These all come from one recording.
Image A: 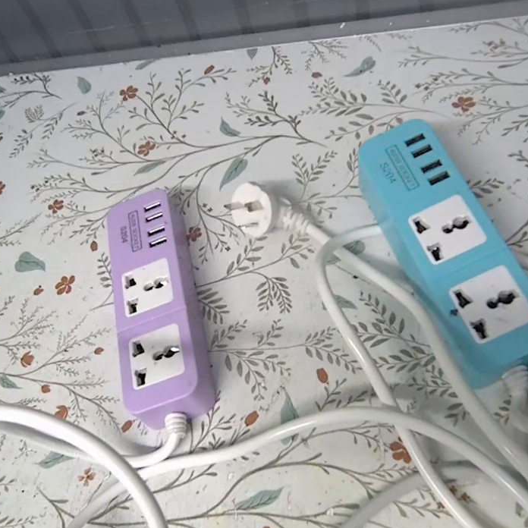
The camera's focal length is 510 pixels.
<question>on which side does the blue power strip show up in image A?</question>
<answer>right</answer>
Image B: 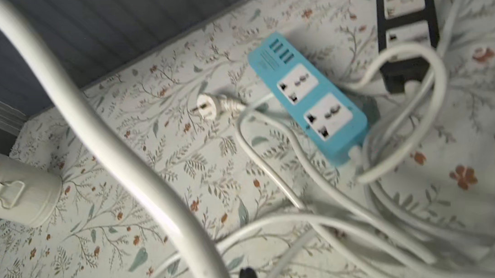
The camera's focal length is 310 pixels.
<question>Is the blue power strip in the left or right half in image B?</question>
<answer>right</answer>
